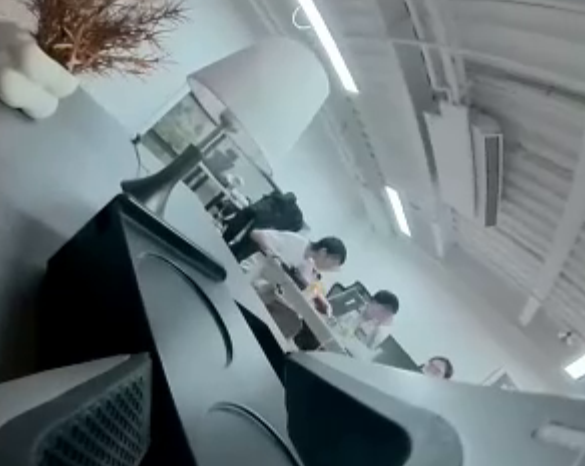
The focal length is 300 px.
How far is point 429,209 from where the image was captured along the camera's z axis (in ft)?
13.355

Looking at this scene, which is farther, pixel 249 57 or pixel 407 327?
pixel 407 327

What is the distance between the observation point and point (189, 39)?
2.812m

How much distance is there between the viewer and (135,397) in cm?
9.2

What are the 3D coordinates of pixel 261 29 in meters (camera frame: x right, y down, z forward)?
(-0.259, -2.412, 3.123)

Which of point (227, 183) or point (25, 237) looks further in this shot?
point (227, 183)

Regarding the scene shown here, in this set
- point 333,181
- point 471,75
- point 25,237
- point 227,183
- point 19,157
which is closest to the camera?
point 25,237

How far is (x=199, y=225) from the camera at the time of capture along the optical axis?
0.738 metres

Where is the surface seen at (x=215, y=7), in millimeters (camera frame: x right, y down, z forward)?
(-736, -2528, 2751)

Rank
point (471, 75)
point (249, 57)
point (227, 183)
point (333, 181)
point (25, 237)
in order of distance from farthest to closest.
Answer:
point (333, 181) → point (227, 183) → point (471, 75) → point (249, 57) → point (25, 237)

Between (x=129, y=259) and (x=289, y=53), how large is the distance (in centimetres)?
39.2

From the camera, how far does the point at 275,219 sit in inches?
94.83

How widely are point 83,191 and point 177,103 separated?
3461mm

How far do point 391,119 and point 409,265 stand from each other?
2188 millimetres

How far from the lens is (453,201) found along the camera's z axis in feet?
11.076

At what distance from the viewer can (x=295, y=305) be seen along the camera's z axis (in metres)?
1.672

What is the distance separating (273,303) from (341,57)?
7.056 feet

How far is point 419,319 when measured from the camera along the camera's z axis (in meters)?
4.141

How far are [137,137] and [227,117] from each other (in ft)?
1.478

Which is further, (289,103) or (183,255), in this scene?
(289,103)

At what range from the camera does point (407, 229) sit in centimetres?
450.8

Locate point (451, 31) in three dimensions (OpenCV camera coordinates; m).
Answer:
(1.210, -1.369, 1.863)

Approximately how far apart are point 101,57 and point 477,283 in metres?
4.923
